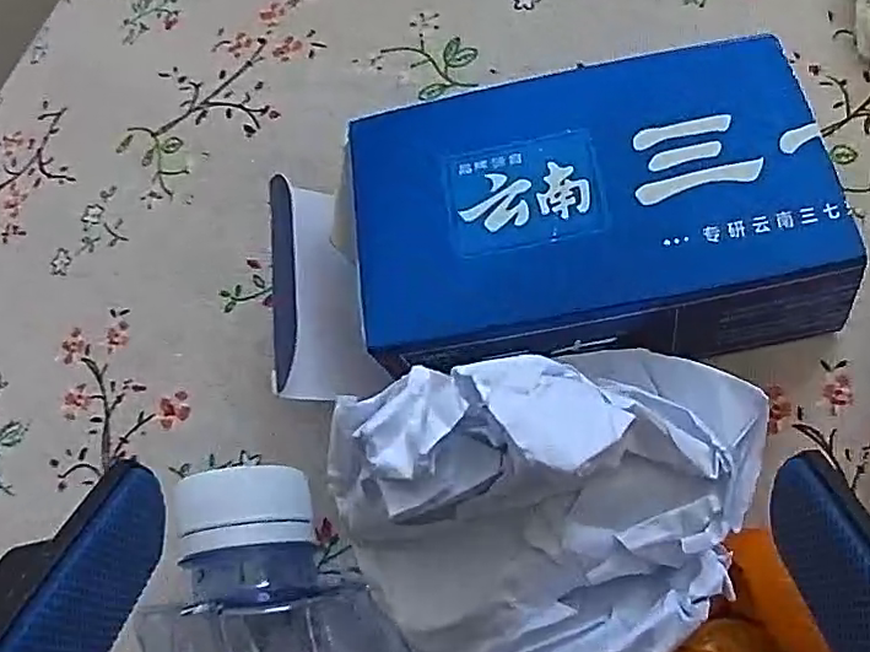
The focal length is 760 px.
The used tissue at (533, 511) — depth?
The distance from the camera to the used tissue at (533, 511) is 119 millimeters.
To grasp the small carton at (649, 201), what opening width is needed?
The span of the small carton at (649, 201) from edge to edge is 61 millimeters.
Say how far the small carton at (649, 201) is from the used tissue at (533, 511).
The Euclidean distance from the small carton at (649, 201) to the used tissue at (533, 511) measures 67 millimeters.
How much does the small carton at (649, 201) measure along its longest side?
In real life, the small carton at (649, 201) is about 104 millimeters long.
